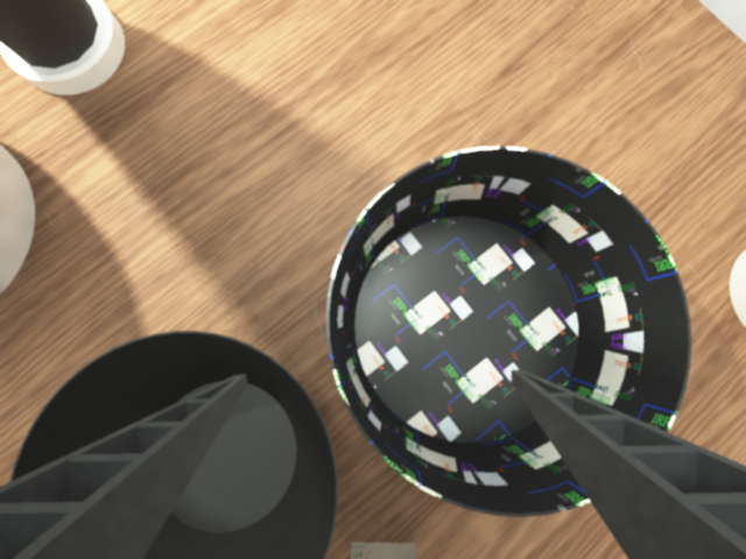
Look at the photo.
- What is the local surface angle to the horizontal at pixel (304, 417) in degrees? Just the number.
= 63
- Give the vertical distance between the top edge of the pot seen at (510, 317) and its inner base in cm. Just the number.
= 8.8
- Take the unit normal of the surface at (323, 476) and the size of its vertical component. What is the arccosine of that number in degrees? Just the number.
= 67
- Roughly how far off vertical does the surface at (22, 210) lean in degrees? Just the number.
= 13
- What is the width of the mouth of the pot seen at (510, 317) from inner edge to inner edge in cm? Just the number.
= 20.0
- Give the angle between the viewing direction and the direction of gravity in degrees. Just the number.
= 9
